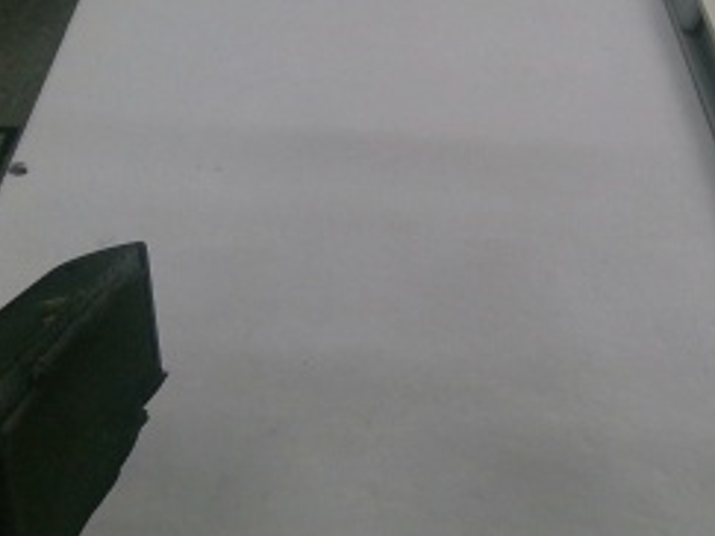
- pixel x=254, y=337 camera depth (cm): 12.1
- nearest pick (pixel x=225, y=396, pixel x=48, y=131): pixel x=225, y=396
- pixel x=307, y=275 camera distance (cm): 12.9
